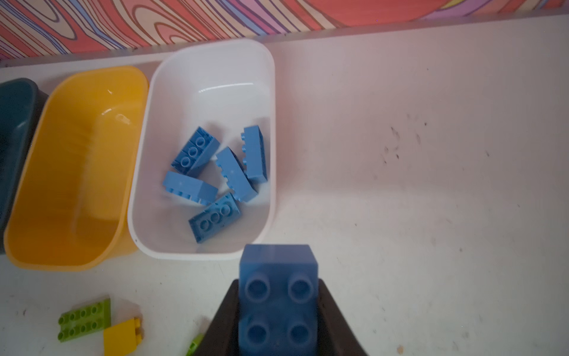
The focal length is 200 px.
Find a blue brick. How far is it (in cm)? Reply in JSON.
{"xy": [277, 268], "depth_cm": 7.5}
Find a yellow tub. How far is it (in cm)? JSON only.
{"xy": [68, 229], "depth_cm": 29.0}
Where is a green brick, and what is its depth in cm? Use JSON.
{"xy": [86, 320], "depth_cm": 25.3}
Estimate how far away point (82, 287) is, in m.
0.275
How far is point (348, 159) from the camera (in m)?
0.258
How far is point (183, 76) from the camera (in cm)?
28.5
